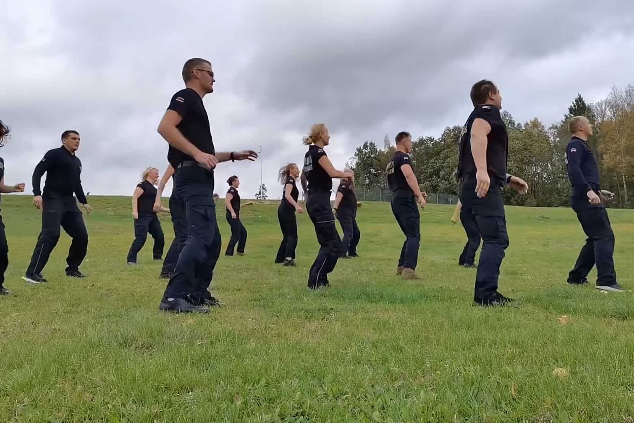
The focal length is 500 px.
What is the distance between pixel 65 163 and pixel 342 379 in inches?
261

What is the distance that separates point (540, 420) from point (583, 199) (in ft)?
16.8

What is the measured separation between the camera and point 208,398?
2.34 meters

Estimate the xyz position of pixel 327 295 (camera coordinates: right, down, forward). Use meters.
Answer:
(0.12, 0.93, 5.54)

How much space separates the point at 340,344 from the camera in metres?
3.25

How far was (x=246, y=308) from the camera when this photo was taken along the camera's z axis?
15.9 ft

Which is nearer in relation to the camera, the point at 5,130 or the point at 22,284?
the point at 5,130

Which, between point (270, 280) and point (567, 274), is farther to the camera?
point (567, 274)

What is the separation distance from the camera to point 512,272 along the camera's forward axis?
9.28m

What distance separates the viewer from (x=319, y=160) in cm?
627

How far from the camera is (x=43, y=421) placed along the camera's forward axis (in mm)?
2154

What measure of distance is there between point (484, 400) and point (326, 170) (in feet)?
13.9

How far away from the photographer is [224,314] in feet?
14.4

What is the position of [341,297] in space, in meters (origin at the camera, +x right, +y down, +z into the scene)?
(0.27, 0.92, 5.40)

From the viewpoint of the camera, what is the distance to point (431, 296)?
5389 millimetres

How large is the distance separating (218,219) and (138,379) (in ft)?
101

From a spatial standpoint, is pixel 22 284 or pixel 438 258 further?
pixel 438 258

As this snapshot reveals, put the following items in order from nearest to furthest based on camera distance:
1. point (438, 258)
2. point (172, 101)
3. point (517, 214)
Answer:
point (172, 101), point (438, 258), point (517, 214)

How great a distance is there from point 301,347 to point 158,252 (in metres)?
9.66

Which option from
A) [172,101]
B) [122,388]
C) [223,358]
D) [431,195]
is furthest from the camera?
[431,195]

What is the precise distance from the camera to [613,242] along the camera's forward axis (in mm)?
6461

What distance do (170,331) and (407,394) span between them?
1.86m

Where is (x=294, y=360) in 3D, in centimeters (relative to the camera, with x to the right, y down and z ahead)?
(-13, 85, 287)
